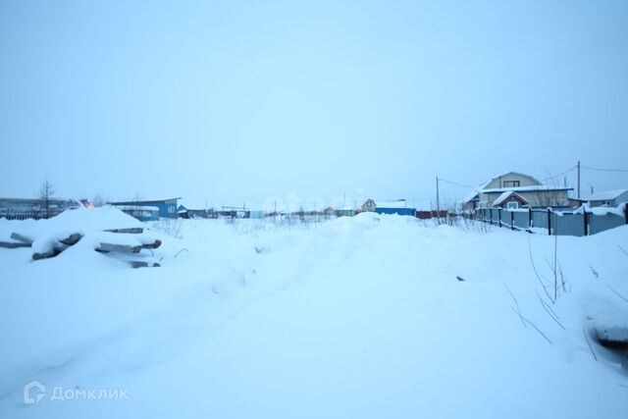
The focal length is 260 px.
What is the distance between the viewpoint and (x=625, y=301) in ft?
7.81

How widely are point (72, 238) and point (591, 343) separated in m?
7.74

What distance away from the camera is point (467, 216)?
724 inches

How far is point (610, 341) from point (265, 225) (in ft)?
57.0

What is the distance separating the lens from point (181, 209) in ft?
177

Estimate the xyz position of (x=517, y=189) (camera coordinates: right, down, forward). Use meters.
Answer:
(23.24, -2.24, 29.41)

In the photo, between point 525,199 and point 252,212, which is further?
point 252,212

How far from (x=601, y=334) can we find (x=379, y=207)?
4193 cm

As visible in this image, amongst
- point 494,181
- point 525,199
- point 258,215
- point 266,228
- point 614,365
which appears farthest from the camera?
point 258,215

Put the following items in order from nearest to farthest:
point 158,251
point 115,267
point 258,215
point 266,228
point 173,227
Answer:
1. point 115,267
2. point 158,251
3. point 173,227
4. point 266,228
5. point 258,215

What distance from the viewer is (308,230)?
13664 millimetres

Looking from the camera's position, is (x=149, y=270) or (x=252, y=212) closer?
(x=149, y=270)

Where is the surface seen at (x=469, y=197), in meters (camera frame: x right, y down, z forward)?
(22.86, -1.73, 37.88)

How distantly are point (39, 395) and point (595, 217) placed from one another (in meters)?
11.8

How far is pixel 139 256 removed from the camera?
5324 millimetres

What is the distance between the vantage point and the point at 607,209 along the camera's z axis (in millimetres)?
7082

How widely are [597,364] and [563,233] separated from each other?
8.63 metres

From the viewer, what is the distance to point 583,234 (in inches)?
309

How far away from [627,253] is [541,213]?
7697 mm

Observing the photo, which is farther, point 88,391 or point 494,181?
point 494,181

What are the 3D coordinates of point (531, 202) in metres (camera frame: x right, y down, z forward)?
(23.89, -0.76, 28.33)

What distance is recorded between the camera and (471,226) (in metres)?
13.8

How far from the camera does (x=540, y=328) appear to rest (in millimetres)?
2854
